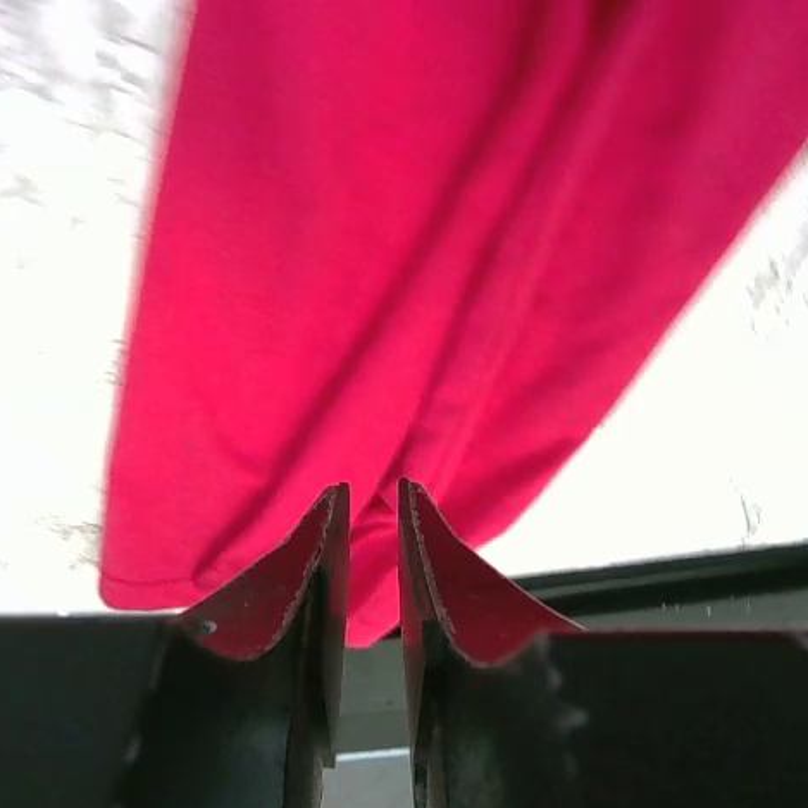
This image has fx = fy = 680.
Which side would I find the red cloth at (440,214) on relative to my fingers, left or right? Tell me briefly.
Answer: Easy: right.
Along the gripper's pointing direction, how far is the fingertip plane from the red cloth at (440,214) in centimeters? Tell me briefly.
Answer: The red cloth at (440,214): 11.6 cm.
